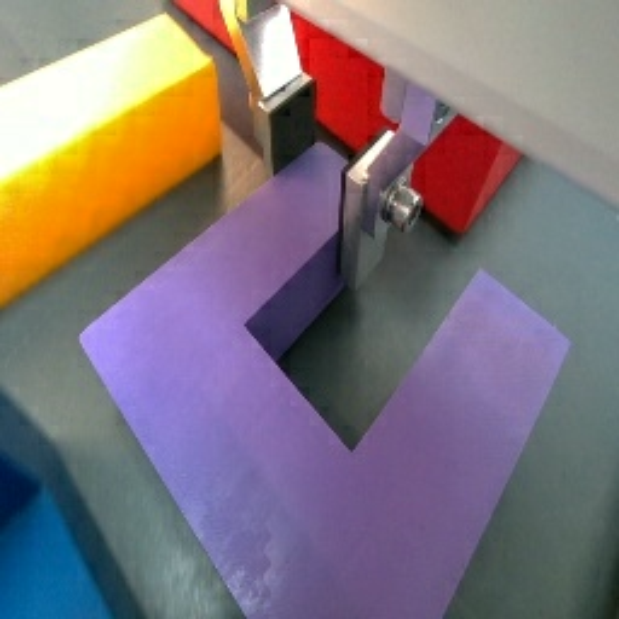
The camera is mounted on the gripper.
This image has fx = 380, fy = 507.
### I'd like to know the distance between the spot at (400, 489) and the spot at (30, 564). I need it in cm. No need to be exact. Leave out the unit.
8

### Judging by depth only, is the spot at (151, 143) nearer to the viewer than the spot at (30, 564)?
No

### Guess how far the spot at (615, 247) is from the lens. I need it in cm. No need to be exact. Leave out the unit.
18

